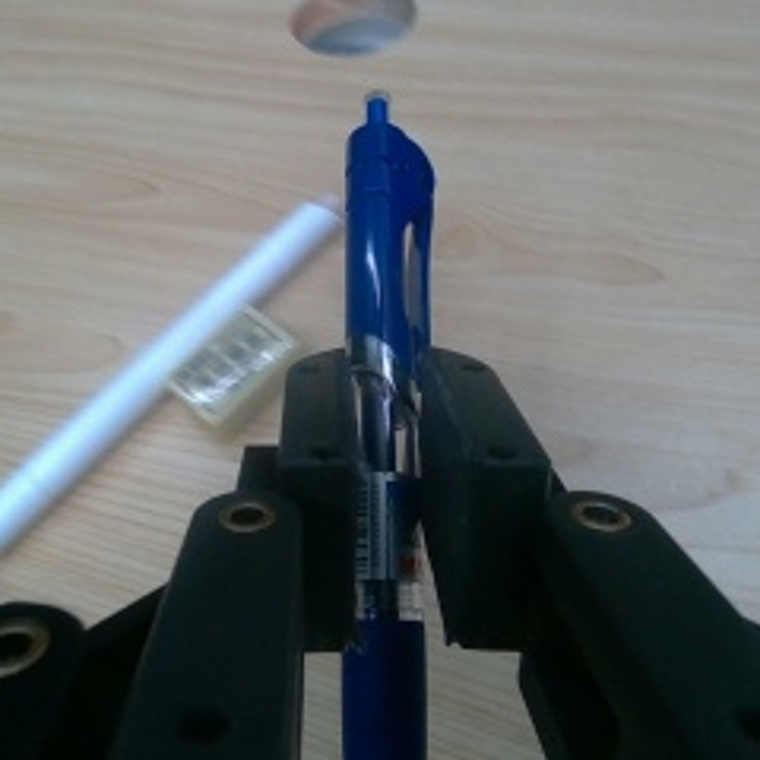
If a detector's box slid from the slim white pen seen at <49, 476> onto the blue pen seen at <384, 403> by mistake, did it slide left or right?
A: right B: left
A
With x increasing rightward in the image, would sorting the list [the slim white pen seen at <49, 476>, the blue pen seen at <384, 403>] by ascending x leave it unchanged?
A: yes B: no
A
